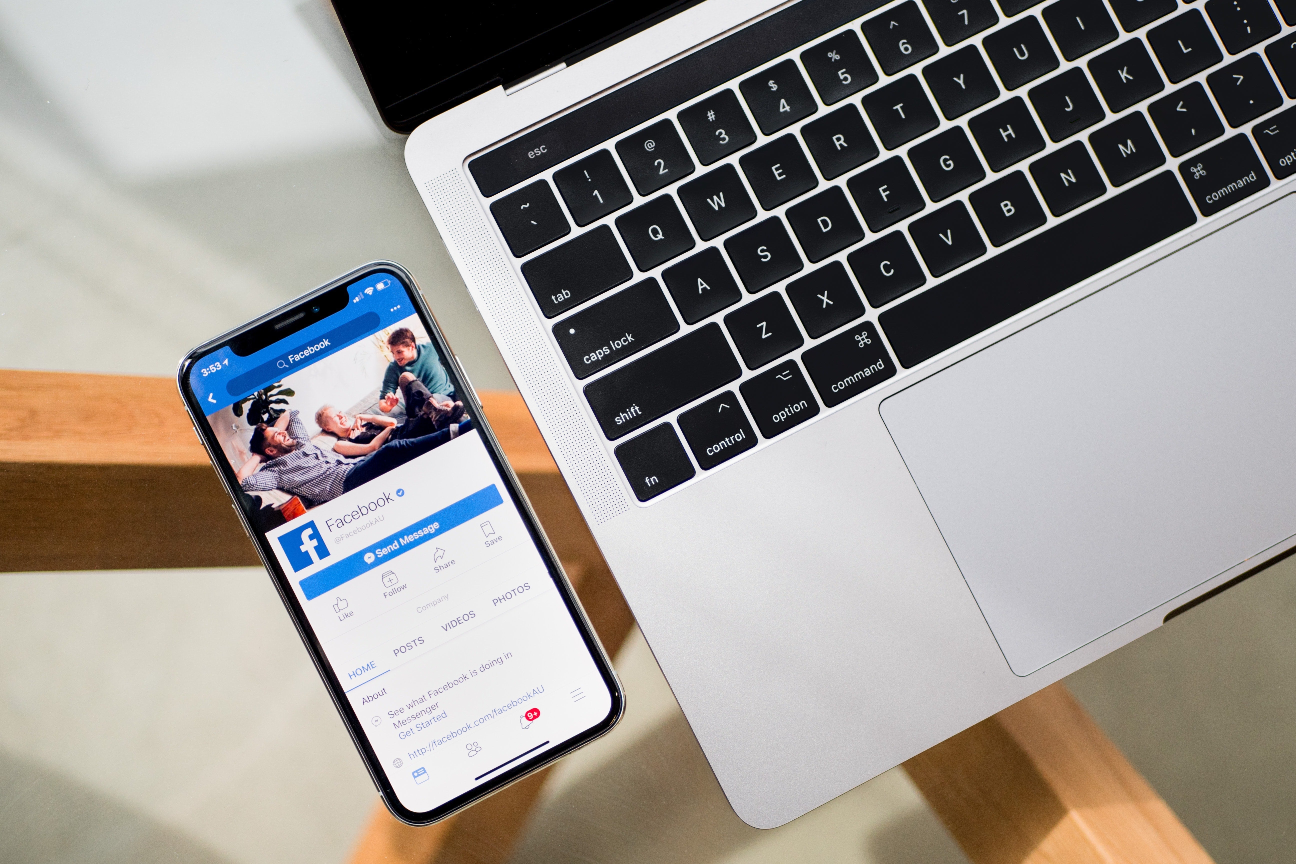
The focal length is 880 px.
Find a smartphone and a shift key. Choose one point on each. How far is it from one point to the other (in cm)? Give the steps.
Smartphone: pixel (401, 542), depth ≈ 25.3 cm
Shift key: pixel (662, 381), depth ≈ 23.1 cm
Gap in the image plane ≈ 8.8 cm
Depth gap = 25.3 − 23.1 = 2.2 cm
Distance = √(gap in the image plane² + depth gap²) = √(8.8² + 2.2²) = 9.1 cm
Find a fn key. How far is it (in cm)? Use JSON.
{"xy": [655, 463], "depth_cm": 23.0}
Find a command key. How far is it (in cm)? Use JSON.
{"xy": [1224, 175], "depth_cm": 24.0}
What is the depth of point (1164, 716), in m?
0.292
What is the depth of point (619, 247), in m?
0.230
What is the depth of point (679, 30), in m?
0.237
